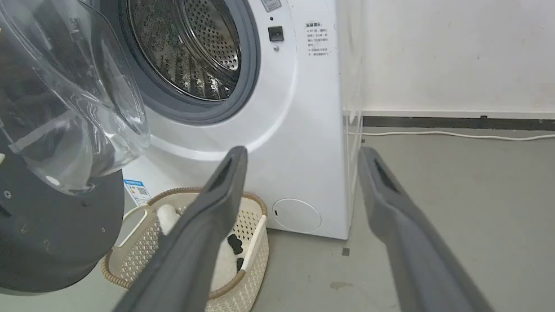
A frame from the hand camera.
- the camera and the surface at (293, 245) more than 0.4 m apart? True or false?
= True.
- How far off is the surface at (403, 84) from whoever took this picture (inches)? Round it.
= 35
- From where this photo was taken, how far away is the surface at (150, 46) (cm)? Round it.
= 60
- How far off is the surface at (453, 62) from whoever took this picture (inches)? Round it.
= 31
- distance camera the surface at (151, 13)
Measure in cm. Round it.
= 56
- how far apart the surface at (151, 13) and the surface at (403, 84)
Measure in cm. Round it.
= 76
